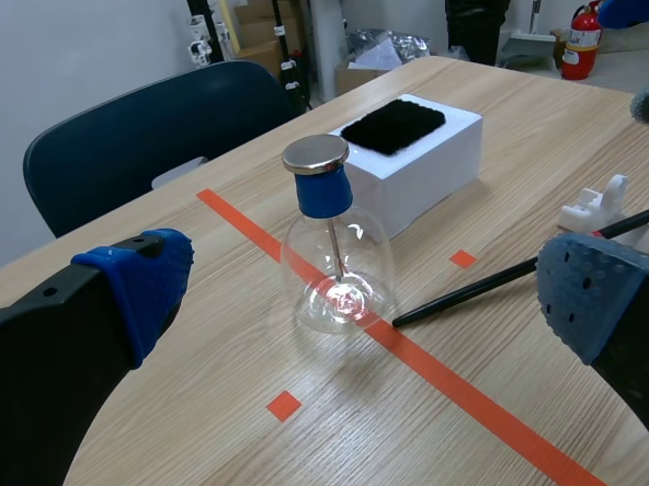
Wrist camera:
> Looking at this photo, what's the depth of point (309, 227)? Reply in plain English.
I'd estimate 0.33 m.
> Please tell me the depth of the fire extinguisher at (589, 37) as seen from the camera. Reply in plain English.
2.29 m, roughly.
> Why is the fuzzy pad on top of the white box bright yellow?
The fuzzy pad on the white box is black, not yellow.
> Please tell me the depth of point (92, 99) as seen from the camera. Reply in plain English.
Its depth is about 1.60 m.
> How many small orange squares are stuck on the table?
There are two small orange squares on the table.
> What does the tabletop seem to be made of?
Light wood or wood-look laminate
